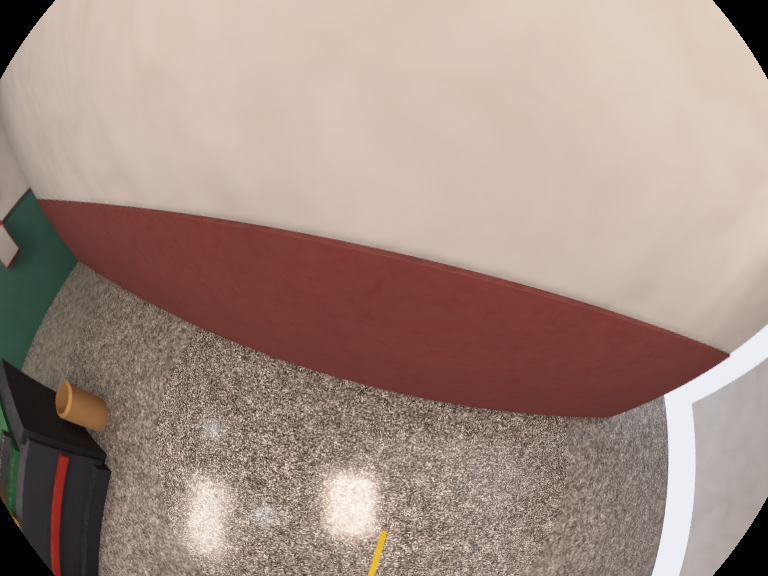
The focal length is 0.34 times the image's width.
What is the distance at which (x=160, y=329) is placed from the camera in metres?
1.754

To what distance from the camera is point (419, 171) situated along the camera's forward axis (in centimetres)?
48.4

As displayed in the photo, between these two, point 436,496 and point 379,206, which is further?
point 436,496

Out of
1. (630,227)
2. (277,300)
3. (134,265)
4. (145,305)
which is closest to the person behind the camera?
(630,227)

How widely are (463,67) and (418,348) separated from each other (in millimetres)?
969

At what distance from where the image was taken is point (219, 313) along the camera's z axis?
137.5 cm

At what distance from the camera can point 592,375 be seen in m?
0.962

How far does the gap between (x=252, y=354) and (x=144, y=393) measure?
1111mm

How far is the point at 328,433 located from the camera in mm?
1505

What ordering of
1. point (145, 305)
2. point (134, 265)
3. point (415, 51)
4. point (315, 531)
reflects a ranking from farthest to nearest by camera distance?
1. point (145, 305)
2. point (134, 265)
3. point (315, 531)
4. point (415, 51)

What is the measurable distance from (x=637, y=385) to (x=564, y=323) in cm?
108.0

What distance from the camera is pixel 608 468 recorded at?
1.287 meters

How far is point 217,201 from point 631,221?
3.644ft

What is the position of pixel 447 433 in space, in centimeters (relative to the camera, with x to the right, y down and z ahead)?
(42.8, 98.1, 155.5)

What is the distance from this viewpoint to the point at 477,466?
1.415 meters

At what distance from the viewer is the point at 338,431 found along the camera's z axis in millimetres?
1520

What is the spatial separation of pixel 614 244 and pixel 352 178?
2.116 feet

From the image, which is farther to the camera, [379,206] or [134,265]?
[134,265]

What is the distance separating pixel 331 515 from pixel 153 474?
4.579ft

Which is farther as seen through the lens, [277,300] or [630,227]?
[277,300]

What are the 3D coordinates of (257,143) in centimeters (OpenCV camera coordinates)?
(-28.9, -33.0, 49.1)

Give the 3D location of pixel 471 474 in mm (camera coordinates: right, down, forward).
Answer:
(583, 1242, 1382)

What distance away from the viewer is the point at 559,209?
1.490ft
